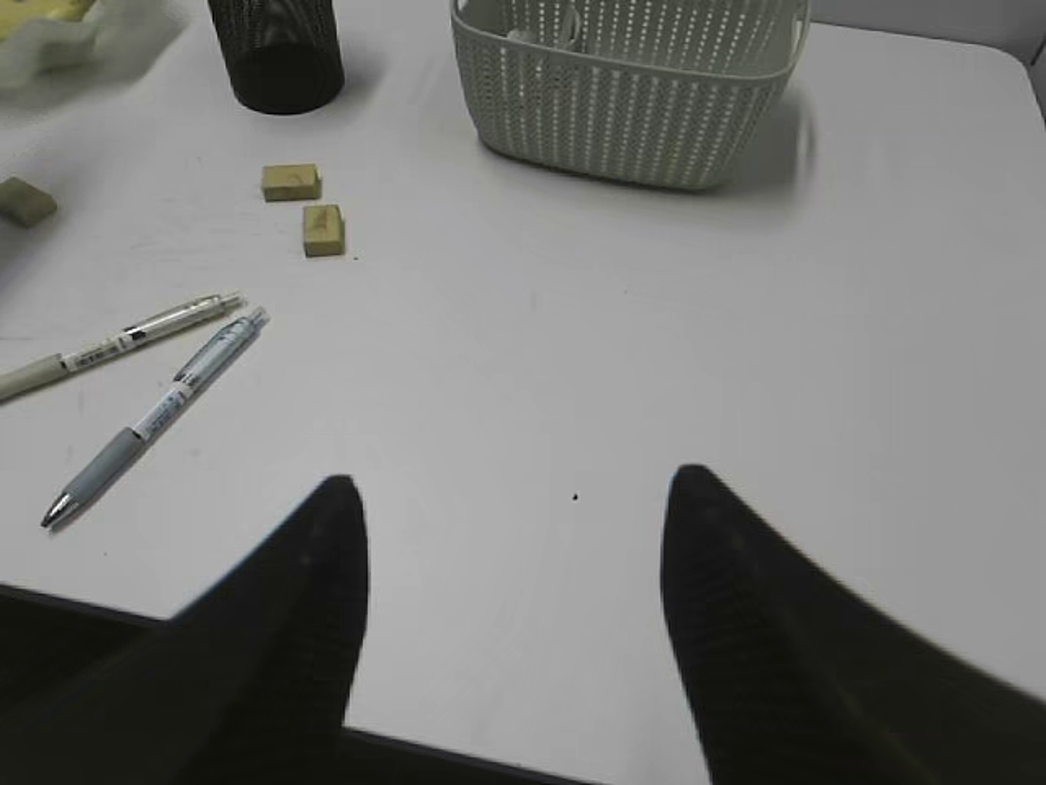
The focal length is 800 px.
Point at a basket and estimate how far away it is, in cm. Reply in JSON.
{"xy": [638, 90], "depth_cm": 44.8}
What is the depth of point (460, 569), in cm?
35.1
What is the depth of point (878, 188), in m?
0.516
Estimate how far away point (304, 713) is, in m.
0.089
